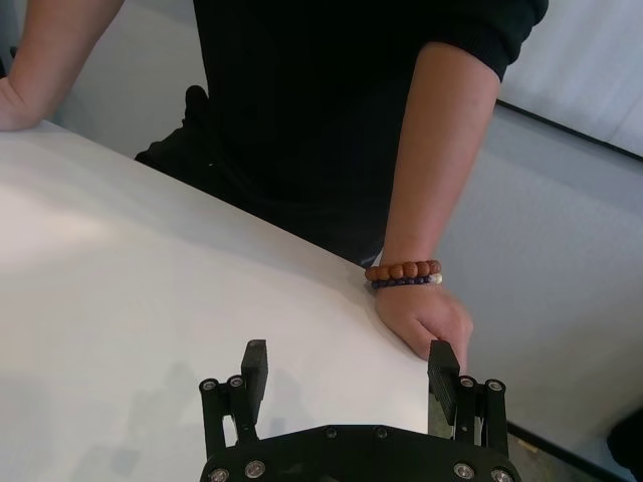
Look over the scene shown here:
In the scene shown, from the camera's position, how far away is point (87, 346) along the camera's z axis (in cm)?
24.2

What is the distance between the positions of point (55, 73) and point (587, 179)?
4.007 feet

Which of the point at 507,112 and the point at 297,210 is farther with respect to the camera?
the point at 507,112

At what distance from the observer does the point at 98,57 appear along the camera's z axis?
142.3 centimetres

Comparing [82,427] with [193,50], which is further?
[193,50]

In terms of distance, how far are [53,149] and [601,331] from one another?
4.796ft

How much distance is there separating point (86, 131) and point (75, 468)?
5.557 ft

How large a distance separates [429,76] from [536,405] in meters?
1.44

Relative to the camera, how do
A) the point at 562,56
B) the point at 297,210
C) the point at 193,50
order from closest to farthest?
the point at 297,210 < the point at 562,56 < the point at 193,50

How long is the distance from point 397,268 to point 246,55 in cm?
30.5

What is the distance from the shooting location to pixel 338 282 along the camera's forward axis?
16.05 inches

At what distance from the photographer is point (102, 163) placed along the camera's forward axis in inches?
17.75

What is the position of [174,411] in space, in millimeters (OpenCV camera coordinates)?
(-84, 96, 226)

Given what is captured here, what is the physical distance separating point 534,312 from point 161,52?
1512 millimetres

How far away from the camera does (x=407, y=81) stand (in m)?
0.45

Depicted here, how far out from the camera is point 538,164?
43.74 inches

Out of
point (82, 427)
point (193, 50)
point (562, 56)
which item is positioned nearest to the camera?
point (82, 427)

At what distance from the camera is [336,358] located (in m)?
0.31

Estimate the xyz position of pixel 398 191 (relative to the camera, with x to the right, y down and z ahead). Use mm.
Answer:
(74, -50, 381)

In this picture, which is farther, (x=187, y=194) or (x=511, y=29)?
(x=187, y=194)

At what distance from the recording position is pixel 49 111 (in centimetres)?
48.0

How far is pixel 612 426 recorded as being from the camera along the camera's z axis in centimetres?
133.7

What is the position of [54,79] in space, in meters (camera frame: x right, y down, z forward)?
(-0.311, -0.191, 0.457)
